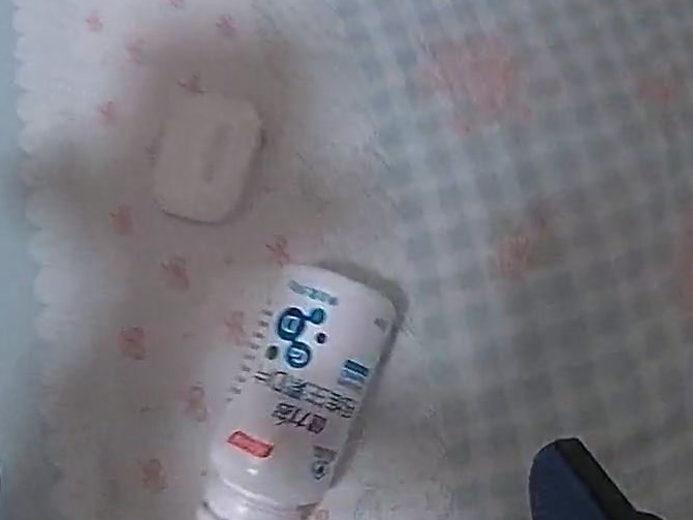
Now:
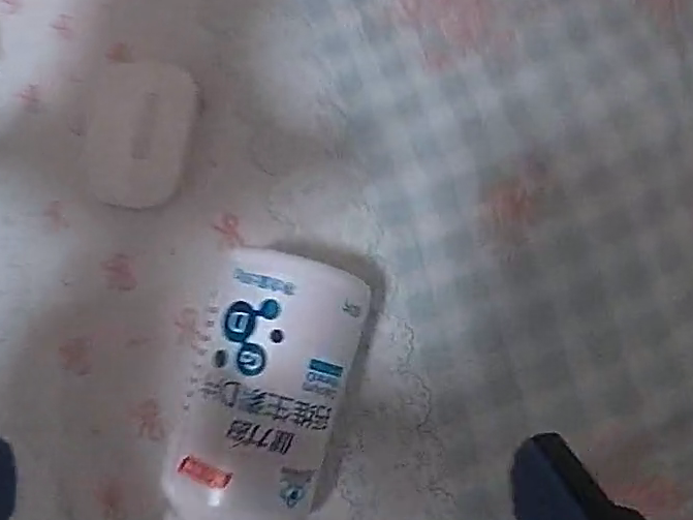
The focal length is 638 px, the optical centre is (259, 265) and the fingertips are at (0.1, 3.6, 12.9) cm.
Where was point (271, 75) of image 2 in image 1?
[325, 121]
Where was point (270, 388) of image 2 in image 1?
[311, 379]
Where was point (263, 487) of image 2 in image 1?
[298, 460]
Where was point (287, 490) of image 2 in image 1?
[316, 465]
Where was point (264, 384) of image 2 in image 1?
[307, 376]
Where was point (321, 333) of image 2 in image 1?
[355, 339]
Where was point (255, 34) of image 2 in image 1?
[314, 83]
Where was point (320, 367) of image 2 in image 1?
[353, 367]
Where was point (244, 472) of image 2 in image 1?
[283, 447]
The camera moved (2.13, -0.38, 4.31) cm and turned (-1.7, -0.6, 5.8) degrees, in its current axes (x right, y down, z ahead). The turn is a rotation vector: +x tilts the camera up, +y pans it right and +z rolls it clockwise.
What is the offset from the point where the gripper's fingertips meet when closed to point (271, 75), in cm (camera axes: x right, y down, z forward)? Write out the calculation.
Match in image 1: (325, 121)
Lens distortion: small
Without the rotation = (325, 121) rotated by (1.7, 0.6, -5.8) degrees = (316, 94)
Shift in x = 316 - 271 = 45 px
Pixels from centre = 316 - 259 = 57 px
Depth = (focal length × move right - pixels from centre × move ahead) / shift = (638 × 2.13 - 57 × 4.31) / 45 = (1358.94 - 245.67) / 45 = 1113.27 / 45 = 24.7 cm
Right of the camera ≈ 0.5 cm
Down from the camera ≈ -7.6 cm
From the fingertips = (right, down, depth) - fingertips = (0.5, -7.6, 24.7) - (0.1, 3.6, 12.9) = (0.4, -11.2, 11.8) cm
Would the fingertips close on that exact spot? no
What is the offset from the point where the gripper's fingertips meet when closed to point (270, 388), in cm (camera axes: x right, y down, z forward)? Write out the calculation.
Match in image 1: (311, 379)
Lens distortion: small
Without the rotation = (311, 379) rotated by (1.7, 0.6, -5.8) degrees = (328, 354)
Shift in x = 328 - 270 = 58 px
Pixels from centre = 328 - 259 = 69 px
Depth = (focal length × move right - pixels from centre × move ahead) / shift = (638 × 2.13 - 69 × 4.31) / 58 = (1358.94 - 297.39) / 58 = 1061.55 / 58 = 18.3 cm
Right of the camera = (x - centre x) × depth / focal length = (270 - 259) × 18.3 / 638 = 0.3 cm
Down from the camera = (y - centre y) × depth / focal length = (388 - 265) × 18.3 / 638 = 3.5 cm
From the fingertips = (right, down, depth) - fingertips = (0.3, 3.5, 18.3) - (0.1, 3.6, 12.9) = (0.2, -0.1, 5.4) cm
Would the fingertips close on that exact spot? no
